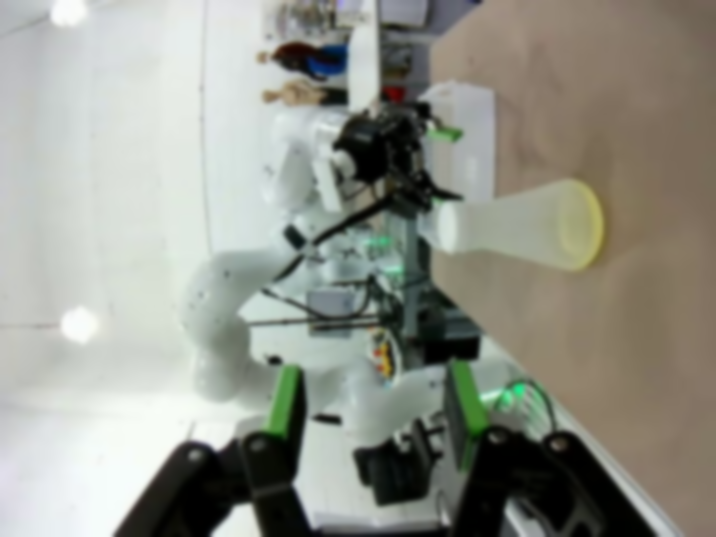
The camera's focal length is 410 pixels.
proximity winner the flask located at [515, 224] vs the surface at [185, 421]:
flask located at [515, 224]
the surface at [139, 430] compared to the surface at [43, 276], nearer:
surface at [139, 430]
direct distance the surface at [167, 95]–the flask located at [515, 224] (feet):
14.7
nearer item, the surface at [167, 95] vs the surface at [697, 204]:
surface at [697, 204]
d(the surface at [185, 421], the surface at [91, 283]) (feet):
6.7
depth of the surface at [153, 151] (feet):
12.6
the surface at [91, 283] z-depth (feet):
12.6
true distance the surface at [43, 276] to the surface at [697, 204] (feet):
16.9
